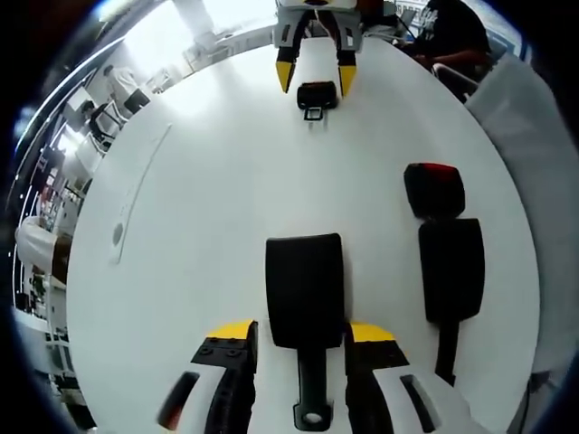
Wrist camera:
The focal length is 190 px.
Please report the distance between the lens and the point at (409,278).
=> 0.127 m.
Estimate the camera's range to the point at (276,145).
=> 0.194 m.
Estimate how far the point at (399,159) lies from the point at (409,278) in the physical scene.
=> 0.114 m.
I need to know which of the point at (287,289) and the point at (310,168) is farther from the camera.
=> The point at (310,168).
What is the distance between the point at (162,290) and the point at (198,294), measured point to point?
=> 0.055 m.
